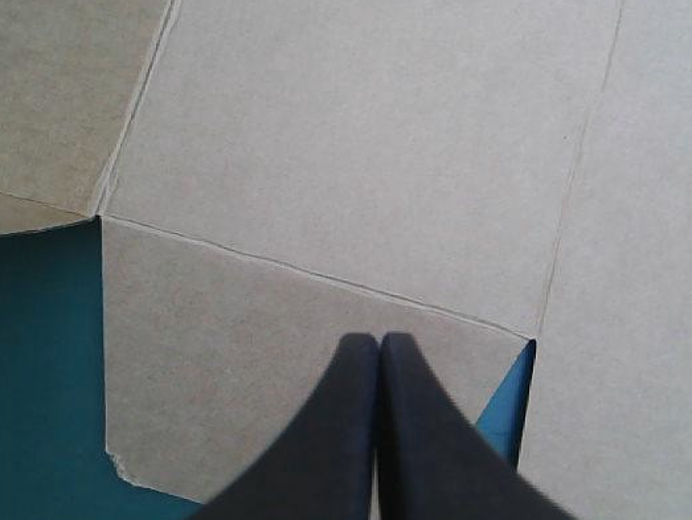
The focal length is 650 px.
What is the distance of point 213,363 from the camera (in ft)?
0.843

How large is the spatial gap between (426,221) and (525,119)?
6.0cm

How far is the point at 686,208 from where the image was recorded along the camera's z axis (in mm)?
263

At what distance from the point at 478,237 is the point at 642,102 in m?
0.090

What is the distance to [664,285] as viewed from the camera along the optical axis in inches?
10.28

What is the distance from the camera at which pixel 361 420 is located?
90 millimetres

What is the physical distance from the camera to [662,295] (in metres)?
0.261

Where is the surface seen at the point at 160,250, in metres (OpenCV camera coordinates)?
(-0.073, -0.004, 0.261)

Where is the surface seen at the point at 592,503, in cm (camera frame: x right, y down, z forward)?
(9.4, 9.2, 25.5)

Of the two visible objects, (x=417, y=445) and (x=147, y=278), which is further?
(x=147, y=278)

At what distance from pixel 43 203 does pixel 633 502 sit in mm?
257

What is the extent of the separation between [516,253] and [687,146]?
85 millimetres

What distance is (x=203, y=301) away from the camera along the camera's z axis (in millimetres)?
259

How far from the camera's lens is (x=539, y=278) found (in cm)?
26.1

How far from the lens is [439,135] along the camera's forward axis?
0.266 m

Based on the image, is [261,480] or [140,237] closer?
[261,480]

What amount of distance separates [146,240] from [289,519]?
211 millimetres

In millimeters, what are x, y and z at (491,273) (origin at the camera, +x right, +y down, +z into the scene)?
(58, 5, 261)

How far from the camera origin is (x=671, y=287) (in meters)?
0.261

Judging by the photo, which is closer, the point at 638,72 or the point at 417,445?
the point at 417,445

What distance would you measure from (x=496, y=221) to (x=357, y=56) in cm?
9.0
